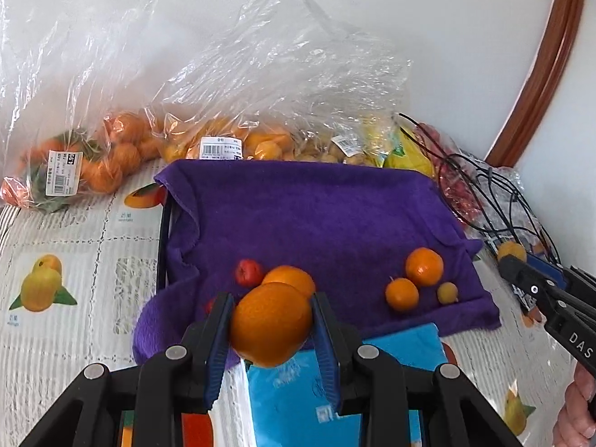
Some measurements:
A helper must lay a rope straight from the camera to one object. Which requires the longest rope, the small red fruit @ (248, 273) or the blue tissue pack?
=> the small red fruit
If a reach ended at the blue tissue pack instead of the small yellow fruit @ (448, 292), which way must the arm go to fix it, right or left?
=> right
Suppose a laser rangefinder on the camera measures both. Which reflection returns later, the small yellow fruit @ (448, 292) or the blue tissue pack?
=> the small yellow fruit
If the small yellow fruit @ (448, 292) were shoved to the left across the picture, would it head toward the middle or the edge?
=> the middle
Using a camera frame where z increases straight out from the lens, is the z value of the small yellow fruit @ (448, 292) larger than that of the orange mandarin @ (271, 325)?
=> yes
